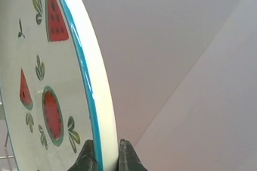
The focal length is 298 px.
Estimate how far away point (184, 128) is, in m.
0.66
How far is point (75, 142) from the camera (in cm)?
17.6
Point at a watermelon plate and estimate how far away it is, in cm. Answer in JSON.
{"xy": [52, 97], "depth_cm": 19.8}
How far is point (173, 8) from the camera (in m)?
0.54
